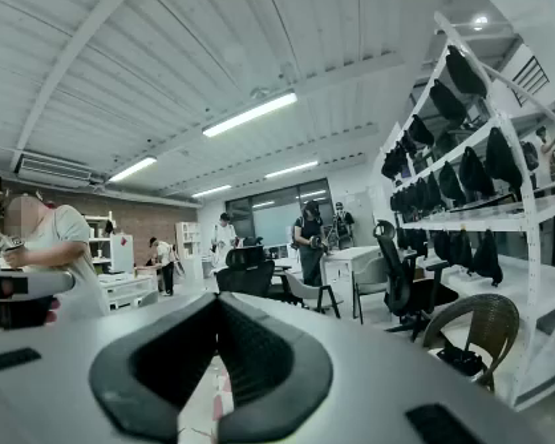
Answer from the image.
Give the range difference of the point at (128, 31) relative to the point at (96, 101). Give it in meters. roughly -0.52 m
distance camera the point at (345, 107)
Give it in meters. roughly 2.91 m
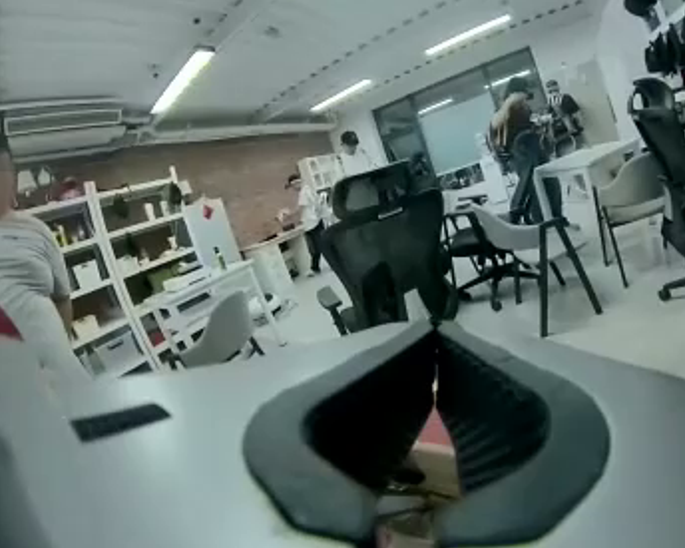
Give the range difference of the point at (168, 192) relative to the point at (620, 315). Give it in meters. roughly 2.45 m
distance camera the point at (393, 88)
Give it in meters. roughly 3.80 m
